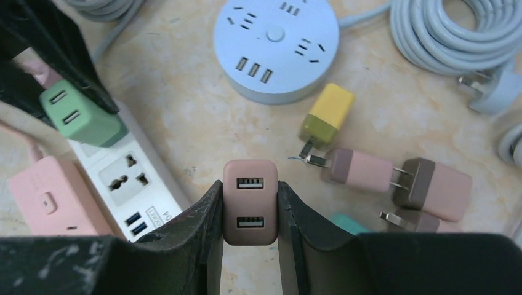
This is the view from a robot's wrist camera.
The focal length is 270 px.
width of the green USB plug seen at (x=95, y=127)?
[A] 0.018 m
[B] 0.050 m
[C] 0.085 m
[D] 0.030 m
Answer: [D] 0.030 m
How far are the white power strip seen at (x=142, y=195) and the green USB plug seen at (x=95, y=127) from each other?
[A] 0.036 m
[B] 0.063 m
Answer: [B] 0.063 m
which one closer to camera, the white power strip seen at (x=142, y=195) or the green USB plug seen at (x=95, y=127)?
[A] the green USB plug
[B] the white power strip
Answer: [A] the green USB plug
